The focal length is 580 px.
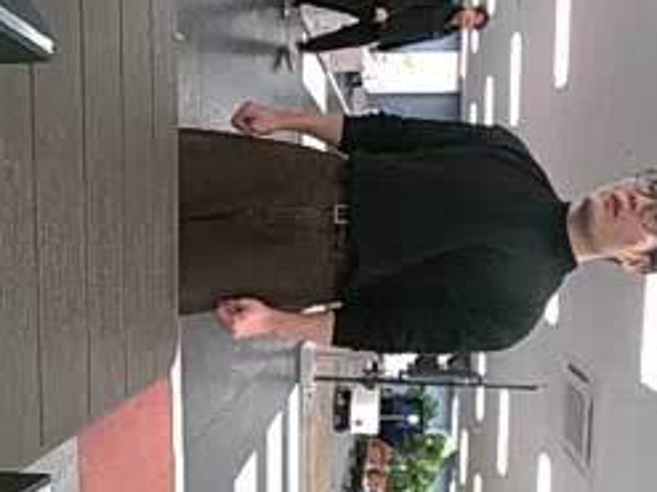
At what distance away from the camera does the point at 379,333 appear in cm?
111.3

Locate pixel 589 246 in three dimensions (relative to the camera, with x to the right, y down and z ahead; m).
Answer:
(0.508, 0.001, 1.119)

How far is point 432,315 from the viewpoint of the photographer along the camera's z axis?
3.588 feet

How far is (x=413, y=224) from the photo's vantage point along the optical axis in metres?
1.104

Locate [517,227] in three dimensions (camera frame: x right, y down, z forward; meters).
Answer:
(0.360, -0.035, 1.101)

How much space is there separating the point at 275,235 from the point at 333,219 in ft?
0.388

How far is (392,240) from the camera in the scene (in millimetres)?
1102

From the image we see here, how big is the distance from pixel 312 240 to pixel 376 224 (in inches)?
5.00

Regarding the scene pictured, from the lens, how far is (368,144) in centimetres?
125.4

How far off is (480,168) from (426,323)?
323mm

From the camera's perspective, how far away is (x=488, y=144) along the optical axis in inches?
47.01

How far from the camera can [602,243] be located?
1101mm

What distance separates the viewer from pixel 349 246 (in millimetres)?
1122

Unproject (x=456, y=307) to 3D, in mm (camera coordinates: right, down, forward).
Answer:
(242, 117, 1089)

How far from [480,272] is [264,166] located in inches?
18.44

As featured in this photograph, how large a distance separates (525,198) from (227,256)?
1.943 feet

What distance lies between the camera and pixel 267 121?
131.2 centimetres
